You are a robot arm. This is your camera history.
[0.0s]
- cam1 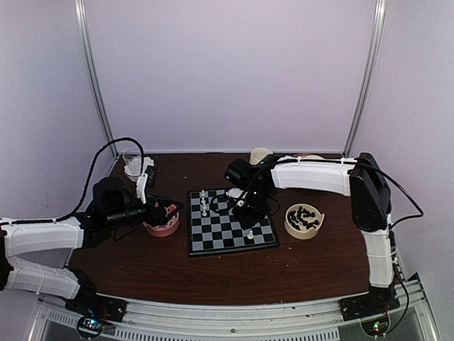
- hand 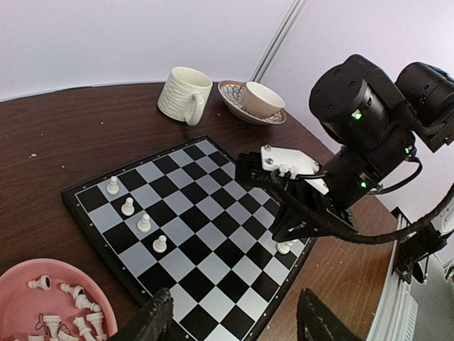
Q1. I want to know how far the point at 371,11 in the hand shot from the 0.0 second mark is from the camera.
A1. 549mm, roughly.

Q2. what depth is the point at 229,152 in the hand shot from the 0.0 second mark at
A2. 474mm or so.

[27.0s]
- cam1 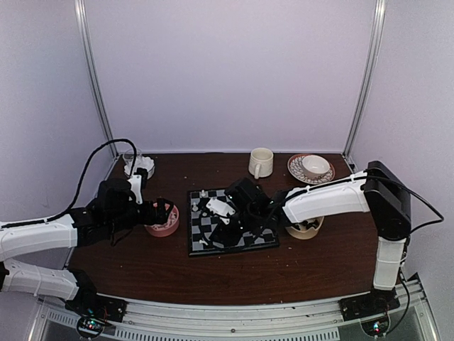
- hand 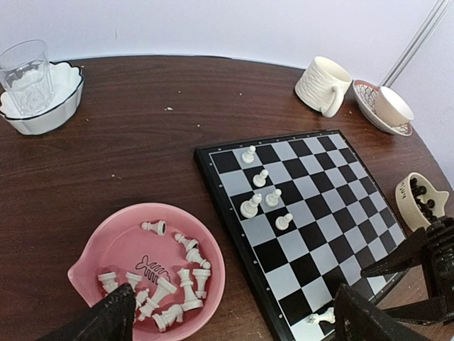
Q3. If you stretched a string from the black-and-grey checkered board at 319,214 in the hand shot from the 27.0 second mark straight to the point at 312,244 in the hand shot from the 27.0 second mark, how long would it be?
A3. roughly 46mm

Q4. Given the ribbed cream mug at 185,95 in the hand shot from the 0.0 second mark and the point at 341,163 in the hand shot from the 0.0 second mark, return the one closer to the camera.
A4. the point at 341,163 in the hand shot from the 0.0 second mark

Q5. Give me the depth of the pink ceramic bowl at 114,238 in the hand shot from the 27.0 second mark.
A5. Maybe 213mm.

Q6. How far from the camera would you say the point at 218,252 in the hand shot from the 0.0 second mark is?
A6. 288mm.

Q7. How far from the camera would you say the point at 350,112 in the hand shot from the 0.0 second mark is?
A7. The camera is 160mm from the point at 350,112 in the hand shot from the 0.0 second mark.

